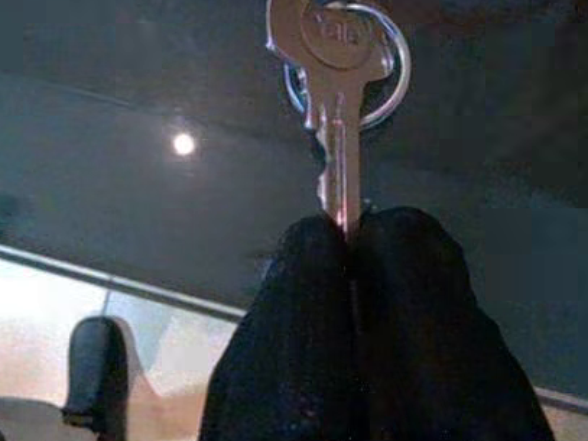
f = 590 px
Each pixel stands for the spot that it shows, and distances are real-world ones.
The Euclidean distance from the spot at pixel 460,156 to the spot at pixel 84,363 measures 25 inches.
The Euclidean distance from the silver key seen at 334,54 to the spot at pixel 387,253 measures 2 inches.
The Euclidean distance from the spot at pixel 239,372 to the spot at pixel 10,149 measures 4 inches.
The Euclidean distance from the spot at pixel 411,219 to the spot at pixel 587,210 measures 2 inches.
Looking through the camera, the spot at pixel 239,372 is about 3 inches away.
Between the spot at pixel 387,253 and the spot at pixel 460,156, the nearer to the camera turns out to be the spot at pixel 387,253.
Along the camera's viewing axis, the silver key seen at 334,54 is 5 inches out.
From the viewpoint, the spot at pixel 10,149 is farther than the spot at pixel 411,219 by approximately 2 inches.
